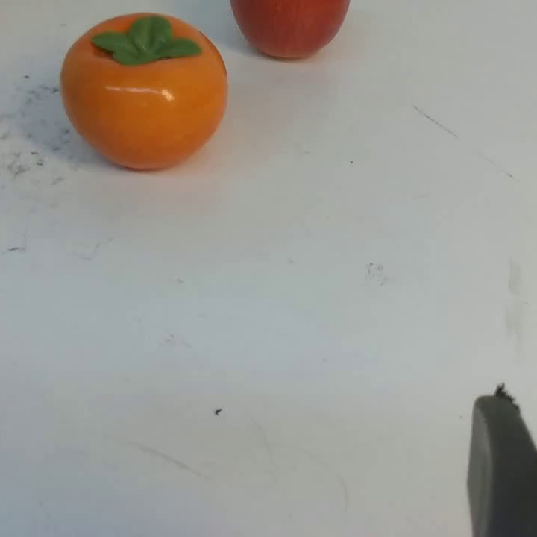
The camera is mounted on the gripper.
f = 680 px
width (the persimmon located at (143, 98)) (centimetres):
8
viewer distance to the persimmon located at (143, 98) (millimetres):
321
